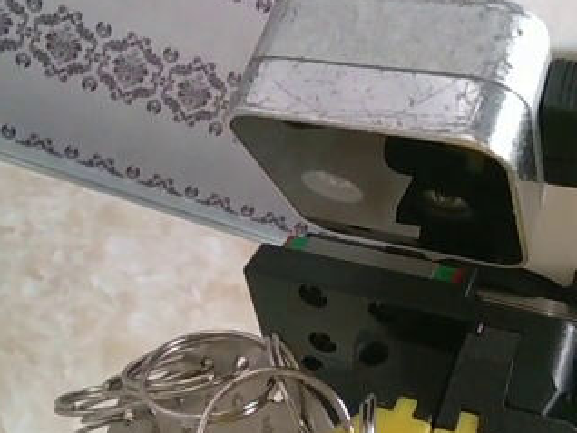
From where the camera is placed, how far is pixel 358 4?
3.91 inches

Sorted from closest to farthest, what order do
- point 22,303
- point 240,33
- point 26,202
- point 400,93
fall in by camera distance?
point 400,93, point 22,303, point 26,202, point 240,33

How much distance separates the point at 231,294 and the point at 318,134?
0.50 m

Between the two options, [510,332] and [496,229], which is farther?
[510,332]

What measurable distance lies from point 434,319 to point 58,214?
499 mm

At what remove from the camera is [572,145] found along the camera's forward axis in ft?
0.31

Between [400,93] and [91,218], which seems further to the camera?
[91,218]

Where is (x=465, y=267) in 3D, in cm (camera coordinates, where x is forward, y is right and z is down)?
(14.9, 3.8, 1.1)

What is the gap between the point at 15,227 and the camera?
0.56 m

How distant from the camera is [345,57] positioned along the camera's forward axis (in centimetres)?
9.6

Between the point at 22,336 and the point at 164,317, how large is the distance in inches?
3.94

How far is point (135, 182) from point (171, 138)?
6.5 centimetres

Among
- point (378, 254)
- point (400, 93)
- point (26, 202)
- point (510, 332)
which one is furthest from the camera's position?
point (26, 202)

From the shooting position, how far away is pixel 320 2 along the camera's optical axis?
0.333 ft

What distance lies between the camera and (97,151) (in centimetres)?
71.5

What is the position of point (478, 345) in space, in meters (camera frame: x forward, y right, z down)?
(0.129, 0.035, 0.024)

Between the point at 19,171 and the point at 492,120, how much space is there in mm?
582

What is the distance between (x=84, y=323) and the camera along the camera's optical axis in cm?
51.5

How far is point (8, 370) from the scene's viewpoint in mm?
465

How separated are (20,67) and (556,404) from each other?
0.64 m

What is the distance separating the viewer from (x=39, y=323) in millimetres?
501

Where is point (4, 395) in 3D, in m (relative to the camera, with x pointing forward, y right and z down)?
(0.451, -0.171, 0.109)
